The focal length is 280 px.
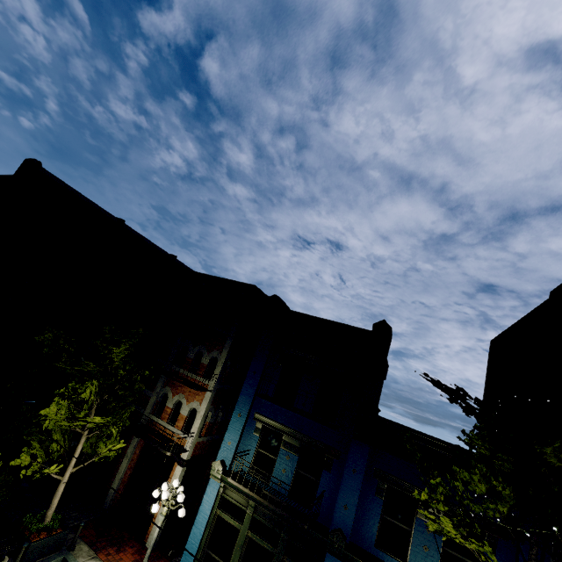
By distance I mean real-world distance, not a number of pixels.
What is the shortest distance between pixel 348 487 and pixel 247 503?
4.06 m

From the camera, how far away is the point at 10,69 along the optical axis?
255 ft

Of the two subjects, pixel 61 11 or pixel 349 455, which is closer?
pixel 349 455

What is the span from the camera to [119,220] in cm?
1784

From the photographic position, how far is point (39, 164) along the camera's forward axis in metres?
13.7

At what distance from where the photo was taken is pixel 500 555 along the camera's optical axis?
321 inches

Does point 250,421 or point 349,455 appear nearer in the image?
point 349,455

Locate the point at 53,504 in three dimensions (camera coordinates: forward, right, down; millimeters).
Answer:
(9922, -8046, 7891)

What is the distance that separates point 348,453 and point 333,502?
5.50 feet

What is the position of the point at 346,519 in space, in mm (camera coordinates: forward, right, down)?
(9508, 2214, 8067)

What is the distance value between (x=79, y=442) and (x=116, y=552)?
186 inches

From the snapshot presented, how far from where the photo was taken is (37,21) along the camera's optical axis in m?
76.1

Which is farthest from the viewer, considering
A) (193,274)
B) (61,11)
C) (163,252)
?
(61,11)

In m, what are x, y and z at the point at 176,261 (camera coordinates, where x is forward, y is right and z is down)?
(22.42, -8.37, -1.58)

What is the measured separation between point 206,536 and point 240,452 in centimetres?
350

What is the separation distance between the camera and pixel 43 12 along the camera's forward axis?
75875 millimetres

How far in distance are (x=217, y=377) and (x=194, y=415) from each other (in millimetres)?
2152

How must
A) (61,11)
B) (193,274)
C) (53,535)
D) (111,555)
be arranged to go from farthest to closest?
(61,11) > (193,274) > (111,555) > (53,535)

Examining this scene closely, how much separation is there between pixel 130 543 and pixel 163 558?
1502 millimetres

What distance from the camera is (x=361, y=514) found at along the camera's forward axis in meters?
9.62

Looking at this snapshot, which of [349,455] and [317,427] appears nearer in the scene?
[349,455]

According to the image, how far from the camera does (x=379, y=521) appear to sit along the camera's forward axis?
372 inches

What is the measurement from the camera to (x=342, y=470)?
1030cm
